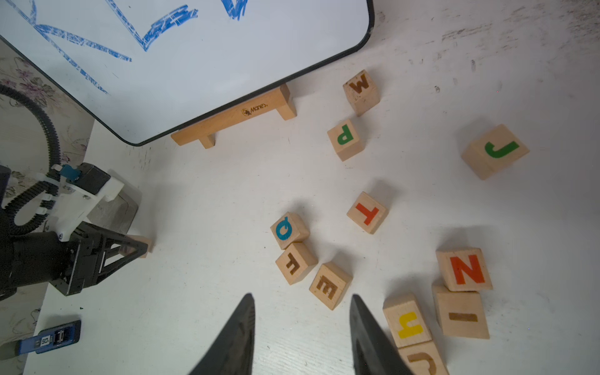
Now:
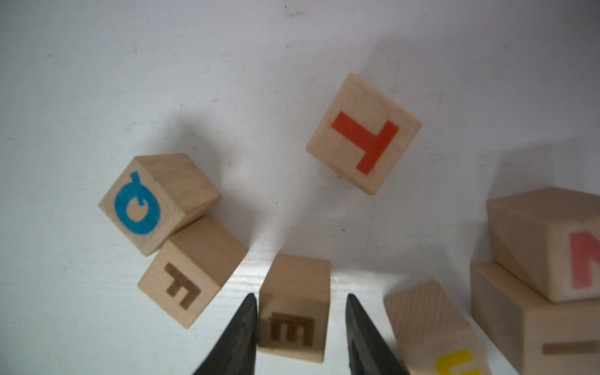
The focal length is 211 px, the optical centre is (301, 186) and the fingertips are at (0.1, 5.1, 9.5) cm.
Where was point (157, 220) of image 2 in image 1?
[289, 234]
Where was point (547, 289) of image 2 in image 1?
[448, 285]
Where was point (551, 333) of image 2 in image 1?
[451, 307]
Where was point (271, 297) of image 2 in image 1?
[322, 270]
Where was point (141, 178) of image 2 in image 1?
[288, 219]
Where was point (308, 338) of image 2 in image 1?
[331, 295]
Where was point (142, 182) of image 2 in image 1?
[287, 220]
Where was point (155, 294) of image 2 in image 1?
[281, 266]
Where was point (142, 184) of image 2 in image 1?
[287, 221]
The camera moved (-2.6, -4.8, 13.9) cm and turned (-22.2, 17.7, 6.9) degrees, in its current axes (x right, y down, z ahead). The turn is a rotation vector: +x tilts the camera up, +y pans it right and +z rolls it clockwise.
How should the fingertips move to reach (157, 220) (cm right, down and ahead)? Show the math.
In image 1: (289, 234)
Lens distortion: small
Without the rotation = (289, 234) rotated by (22.2, -17.7, -6.9) degrees = (221, 156)
Disparity in x = 221 - 157 = 64 px
Pixels from centre = 221 - 301 = -80 px
Depth = (focal length * move right - pixels from centre * move ahead) / disparity = (211 * (-2.6) - (-80) * 13.9) / 64 = (-548.6 - (-1112)) / 64 = 563.4 / 64 = 8.8 cm
Right of the camera = (x - centre x) * depth / focal length = (157 - 301) * 8.8 / 211 = -6.0 cm
Down from the camera = (y - centre y) * depth / focal length = (220 - 186) * 8.8 / 211 = 1.4 cm
Offset = (right, down, depth) - fingertips = (-6.0, 1.4, 8.8) - (0.1, 5.1, 9.5) = (-6.1, -3.7, -0.7) cm
Between the fingers? no
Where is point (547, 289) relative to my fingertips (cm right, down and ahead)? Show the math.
In image 1: (448, 285)
Lens distortion: small
Without the rotation = (448, 285) rotated by (22.2, -17.7, -6.9) degrees = (363, 179)
Disparity in x = 363 - 547 = -184 px
Pixels from centre = 363 - 301 = 62 px
Depth = (focal length * move right - pixels from centre * move ahead) / disparity = (211 * (-2.6) - 62 * 13.9) / (-184) = (-548.6 - 861.8) / (-184) = -1410.4 / (-184) = 7.7 cm
Right of the camera: about 9.0 cm
Down from the camera: about 3.5 cm
Offset = (right, down, depth) - fingertips = (9.0, 3.5, 7.7) - (0.1, 5.1, 9.5) = (8.9, -1.6, -1.8) cm
Between the fingers? no
